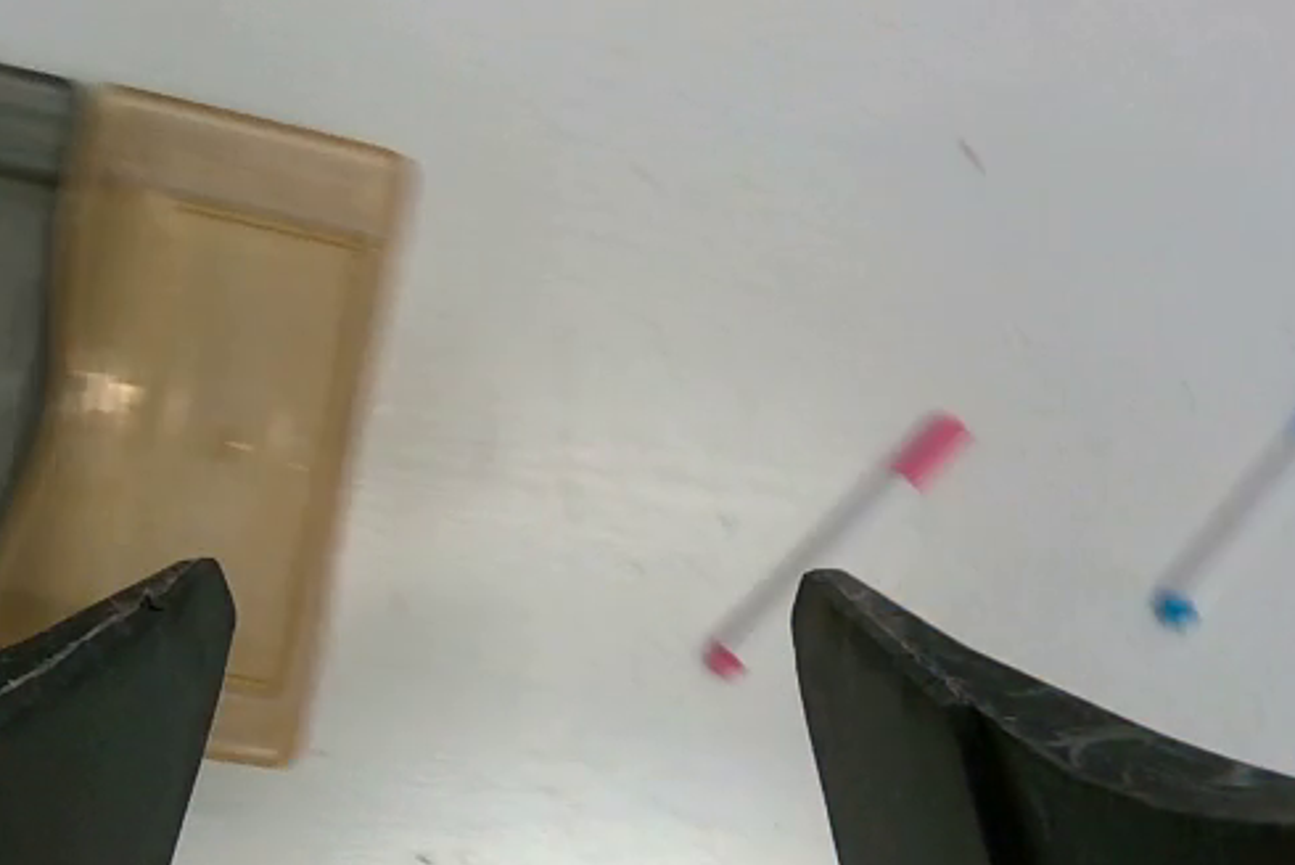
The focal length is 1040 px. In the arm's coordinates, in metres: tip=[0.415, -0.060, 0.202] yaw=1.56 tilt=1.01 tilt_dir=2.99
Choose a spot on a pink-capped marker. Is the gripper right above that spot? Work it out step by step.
Pink-capped marker: pixel (942, 437)
Where the gripper would land: (398, 586)
Offset right in the image ≈ 0.190 m
Offset up in the image ≈ 0.053 m
Image right, in the arm's axes = (cos(yaw), sin(yaw)) = (cos(1.56), sin(1.56)) = (0.011, 1.000)
Image up, in the arm's axes = (-sin(yaw), cos(yaw)) = (-1.000, 0.011)
Move = offset right · image right + offset up · image up = 0.190 · (0.011, 1.000) + 0.053 · (-1.000, 0.011) = (-0.051, 0.191) m
Target = tip + move = (0.415, -0.060) + (-0.051, 0.191) = (0.364, 0.131) m
Length of the move = √((-0.051)² + 0.191²) = 0.198 m
Lined up (within 0.02 m)? 0.198 ≥ 0.02, so no
